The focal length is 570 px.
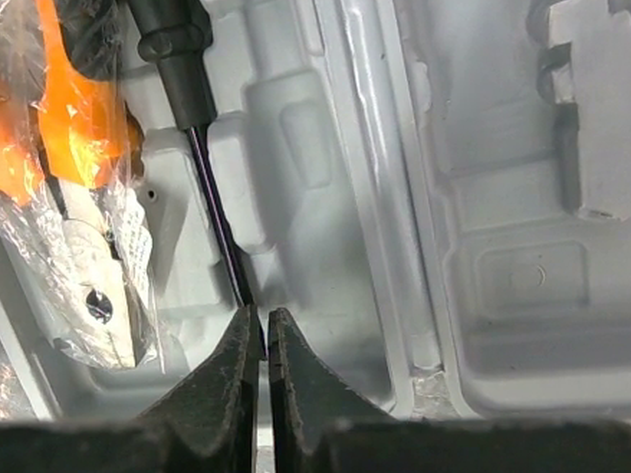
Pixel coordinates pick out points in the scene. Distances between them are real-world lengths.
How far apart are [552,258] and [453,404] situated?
49 mm

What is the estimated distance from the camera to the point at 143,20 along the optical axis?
12.9cm

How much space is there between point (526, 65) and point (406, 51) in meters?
0.030

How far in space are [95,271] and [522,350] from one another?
4.64 inches

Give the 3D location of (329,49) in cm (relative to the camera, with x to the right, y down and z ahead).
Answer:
(0.3, -4.0, 12.2)

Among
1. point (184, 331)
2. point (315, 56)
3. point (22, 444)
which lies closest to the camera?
point (22, 444)

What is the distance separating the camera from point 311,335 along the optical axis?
0.160 meters

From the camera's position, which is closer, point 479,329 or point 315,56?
point 315,56

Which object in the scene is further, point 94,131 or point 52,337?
point 52,337

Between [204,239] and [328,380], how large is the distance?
0.207 ft

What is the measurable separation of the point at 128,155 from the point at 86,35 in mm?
30

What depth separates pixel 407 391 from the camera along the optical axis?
5.93 inches

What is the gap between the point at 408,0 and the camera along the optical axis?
0.389 ft

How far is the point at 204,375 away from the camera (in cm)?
9.6

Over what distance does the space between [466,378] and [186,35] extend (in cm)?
11.4

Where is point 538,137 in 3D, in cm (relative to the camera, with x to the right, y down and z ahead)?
(5.0, -2.2, 13.2)

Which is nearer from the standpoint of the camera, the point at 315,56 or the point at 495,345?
the point at 315,56

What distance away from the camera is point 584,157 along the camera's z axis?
0.413 ft

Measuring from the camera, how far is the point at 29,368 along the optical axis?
17.1 cm

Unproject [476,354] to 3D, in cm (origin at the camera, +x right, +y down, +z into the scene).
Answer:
(4.3, 3.1, 15.2)

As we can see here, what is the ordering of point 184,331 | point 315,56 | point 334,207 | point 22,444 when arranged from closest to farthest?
point 22,444 → point 315,56 → point 334,207 → point 184,331

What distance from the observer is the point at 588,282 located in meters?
0.138

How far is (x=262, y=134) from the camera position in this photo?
0.444 ft
